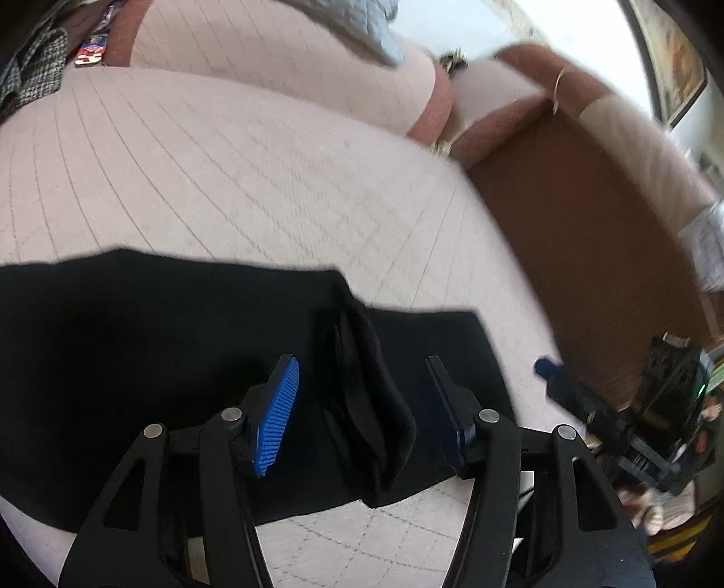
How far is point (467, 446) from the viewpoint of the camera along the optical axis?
67mm

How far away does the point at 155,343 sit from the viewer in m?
0.112

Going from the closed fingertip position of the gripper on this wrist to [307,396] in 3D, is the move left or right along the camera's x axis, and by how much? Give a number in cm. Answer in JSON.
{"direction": "left", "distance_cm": 2.9}

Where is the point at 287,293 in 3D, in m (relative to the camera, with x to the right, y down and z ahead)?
(-0.046, -0.003, 0.176)

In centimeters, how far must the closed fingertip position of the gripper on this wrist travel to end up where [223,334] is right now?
7.5

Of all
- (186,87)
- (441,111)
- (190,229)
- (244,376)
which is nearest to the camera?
(244,376)

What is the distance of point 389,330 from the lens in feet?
0.705

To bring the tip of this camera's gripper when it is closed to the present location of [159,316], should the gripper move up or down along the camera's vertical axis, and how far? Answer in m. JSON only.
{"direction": "up", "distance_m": 0.025}

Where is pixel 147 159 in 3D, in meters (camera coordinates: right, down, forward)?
(-0.192, -0.126, 0.177)

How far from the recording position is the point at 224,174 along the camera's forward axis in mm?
219

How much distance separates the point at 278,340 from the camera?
15.7cm

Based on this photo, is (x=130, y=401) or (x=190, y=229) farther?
(x=190, y=229)

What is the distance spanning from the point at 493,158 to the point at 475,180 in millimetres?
87

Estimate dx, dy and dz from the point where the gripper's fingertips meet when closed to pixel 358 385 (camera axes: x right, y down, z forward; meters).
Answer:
(0.000, 0.015, 0.023)

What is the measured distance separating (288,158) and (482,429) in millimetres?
306

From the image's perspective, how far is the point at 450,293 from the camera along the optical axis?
0.308 m

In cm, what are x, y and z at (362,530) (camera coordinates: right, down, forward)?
(0.2, 14.5, 12.9)

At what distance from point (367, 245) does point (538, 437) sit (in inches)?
9.14

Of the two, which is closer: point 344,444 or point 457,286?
point 344,444

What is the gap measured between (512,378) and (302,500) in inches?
11.16

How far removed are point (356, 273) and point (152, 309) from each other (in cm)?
16.9

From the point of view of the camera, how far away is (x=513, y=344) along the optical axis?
1.101 feet

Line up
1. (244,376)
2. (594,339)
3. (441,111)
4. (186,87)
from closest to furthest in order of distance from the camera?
(244,376)
(186,87)
(594,339)
(441,111)

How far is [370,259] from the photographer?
10.45 inches

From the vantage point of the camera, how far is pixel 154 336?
113 mm

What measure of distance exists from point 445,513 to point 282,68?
0.648m

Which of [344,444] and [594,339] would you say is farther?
[594,339]
